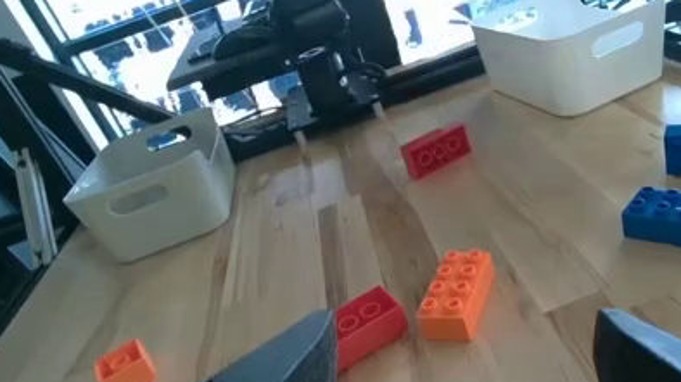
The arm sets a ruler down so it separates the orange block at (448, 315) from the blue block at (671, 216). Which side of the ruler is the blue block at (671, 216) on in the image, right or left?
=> Right.
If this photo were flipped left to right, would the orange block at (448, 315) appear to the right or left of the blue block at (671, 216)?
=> Right.
